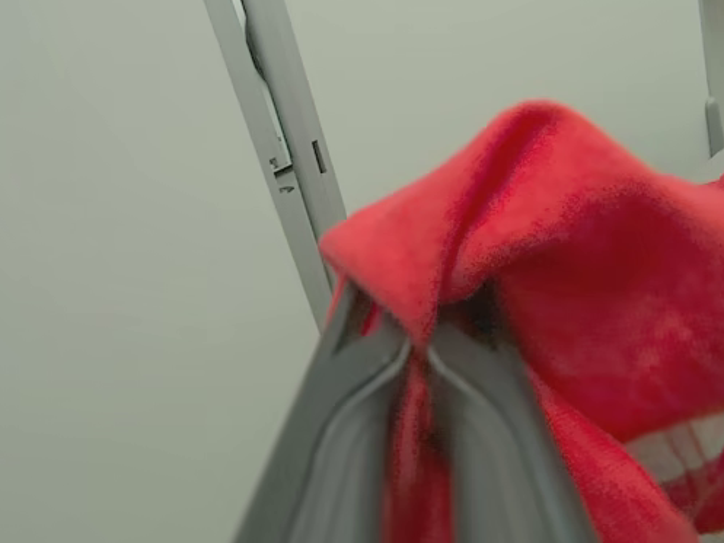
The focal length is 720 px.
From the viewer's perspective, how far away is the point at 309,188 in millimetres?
727

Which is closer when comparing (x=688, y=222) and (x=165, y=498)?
(x=688, y=222)

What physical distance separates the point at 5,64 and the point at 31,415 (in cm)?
26.7

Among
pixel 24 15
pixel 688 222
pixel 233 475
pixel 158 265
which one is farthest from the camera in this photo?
pixel 233 475

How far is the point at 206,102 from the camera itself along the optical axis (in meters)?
0.635

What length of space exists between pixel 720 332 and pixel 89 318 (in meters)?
0.571

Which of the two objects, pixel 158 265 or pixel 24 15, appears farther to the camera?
pixel 158 265

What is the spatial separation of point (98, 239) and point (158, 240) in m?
0.052

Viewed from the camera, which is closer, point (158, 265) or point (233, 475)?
point (158, 265)

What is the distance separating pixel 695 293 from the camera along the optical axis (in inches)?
3.22

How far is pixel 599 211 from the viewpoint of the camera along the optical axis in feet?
0.257

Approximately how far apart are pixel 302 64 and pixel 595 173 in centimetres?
65.3

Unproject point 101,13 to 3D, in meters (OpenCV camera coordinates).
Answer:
(-0.208, -0.206, 0.562)

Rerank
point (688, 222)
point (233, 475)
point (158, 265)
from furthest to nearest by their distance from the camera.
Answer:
point (233, 475), point (158, 265), point (688, 222)

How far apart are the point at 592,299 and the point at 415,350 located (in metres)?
0.023

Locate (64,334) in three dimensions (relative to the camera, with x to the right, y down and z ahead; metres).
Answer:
(-0.233, 0.049, 0.579)

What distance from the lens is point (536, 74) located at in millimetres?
952

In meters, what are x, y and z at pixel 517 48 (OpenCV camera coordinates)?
(0.208, -0.296, 0.919)

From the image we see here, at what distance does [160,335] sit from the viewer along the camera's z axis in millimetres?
635

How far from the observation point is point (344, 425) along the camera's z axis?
70mm

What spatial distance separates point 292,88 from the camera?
2.282 ft

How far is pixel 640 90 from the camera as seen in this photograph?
45.14 inches

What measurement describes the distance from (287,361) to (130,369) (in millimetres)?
164
